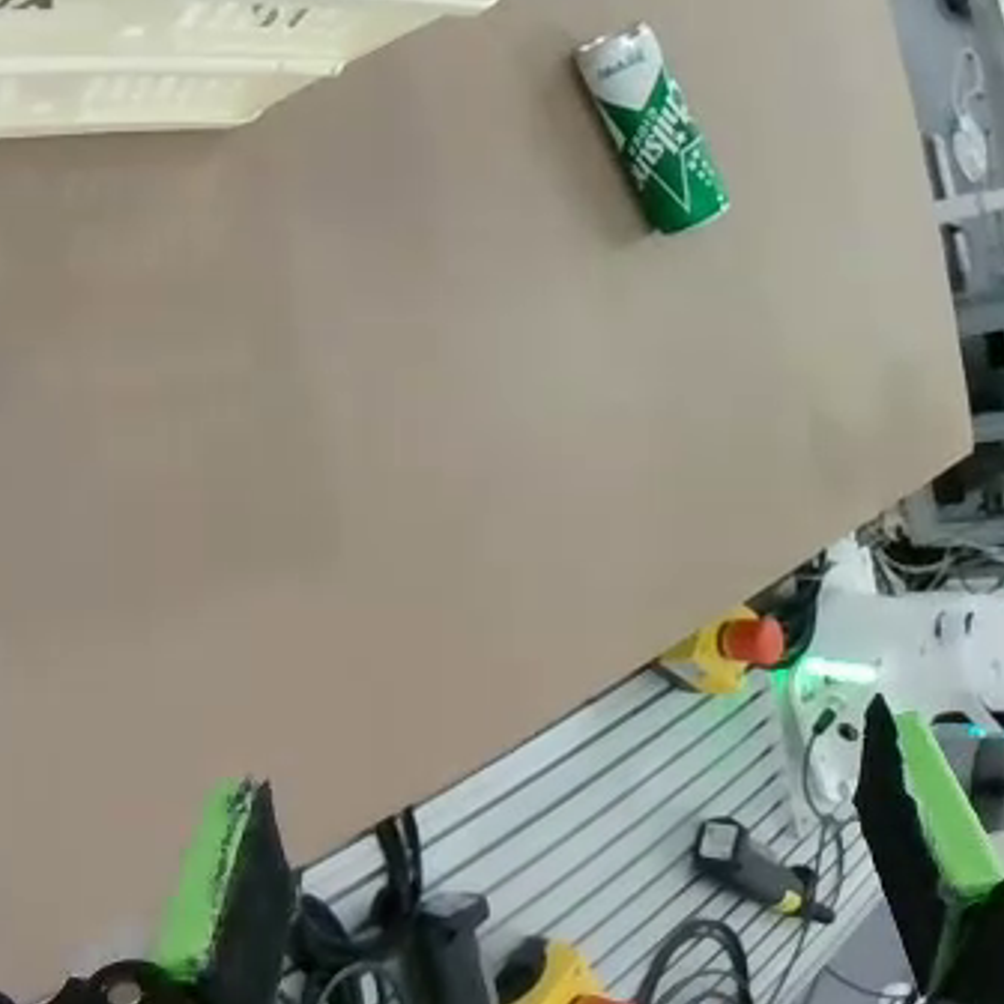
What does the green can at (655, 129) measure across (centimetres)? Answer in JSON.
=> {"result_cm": 6.2}
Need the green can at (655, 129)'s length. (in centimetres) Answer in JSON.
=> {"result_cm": 14.9}
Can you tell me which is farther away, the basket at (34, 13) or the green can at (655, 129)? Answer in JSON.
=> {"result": "green can"}
